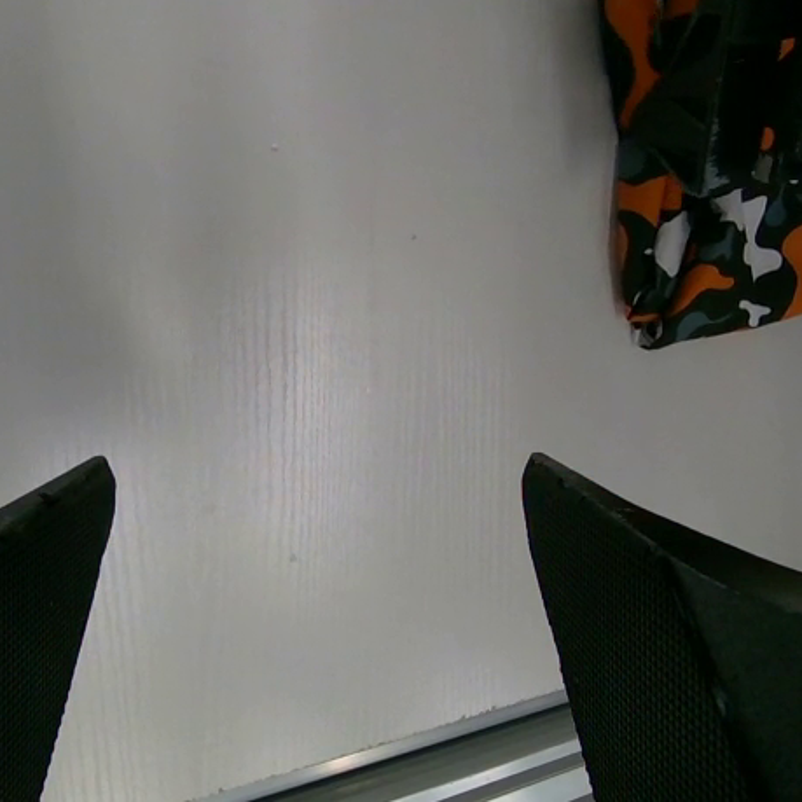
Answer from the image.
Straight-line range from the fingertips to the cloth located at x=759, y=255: two hundred ninety-three millimetres.
